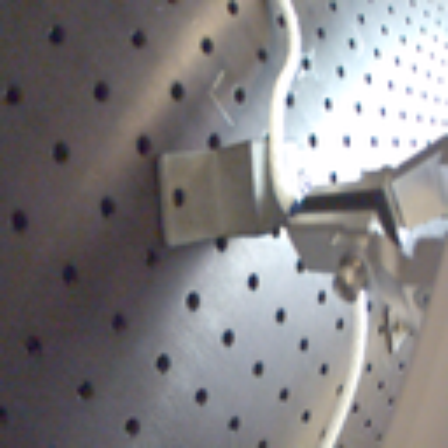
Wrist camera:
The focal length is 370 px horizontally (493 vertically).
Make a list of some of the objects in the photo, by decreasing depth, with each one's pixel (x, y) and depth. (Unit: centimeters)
metal bracket: [204, 194], 16.2 cm
perforated metal panel: [110, 337], 13.9 cm

